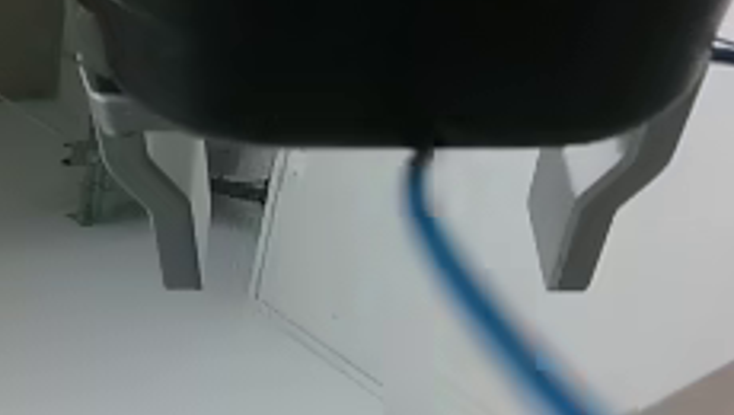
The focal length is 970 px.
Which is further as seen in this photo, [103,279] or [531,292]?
[103,279]

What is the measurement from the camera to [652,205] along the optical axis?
47.37 inches

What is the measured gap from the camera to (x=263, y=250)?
170.7cm

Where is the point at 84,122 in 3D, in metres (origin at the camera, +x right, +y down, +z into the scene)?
(-0.709, -0.213, 2.399)

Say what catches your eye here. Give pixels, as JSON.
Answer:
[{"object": "cable", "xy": [512, 352]}]

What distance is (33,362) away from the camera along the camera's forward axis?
143.9 centimetres

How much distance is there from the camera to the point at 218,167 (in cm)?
205.8

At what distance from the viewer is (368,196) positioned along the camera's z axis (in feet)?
4.989

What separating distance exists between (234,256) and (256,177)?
0.180 meters

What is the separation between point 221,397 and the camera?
57.99 inches

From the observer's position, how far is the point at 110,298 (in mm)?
1666

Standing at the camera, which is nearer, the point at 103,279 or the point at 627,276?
the point at 627,276

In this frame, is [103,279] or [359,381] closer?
[359,381]

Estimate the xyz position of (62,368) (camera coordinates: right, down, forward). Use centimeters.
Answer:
(-46.2, 24.5, 144.4)

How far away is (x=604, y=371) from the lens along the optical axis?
4.210ft

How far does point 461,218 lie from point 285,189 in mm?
369

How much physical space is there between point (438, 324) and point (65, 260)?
0.732 m

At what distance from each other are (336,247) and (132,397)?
15.92 inches
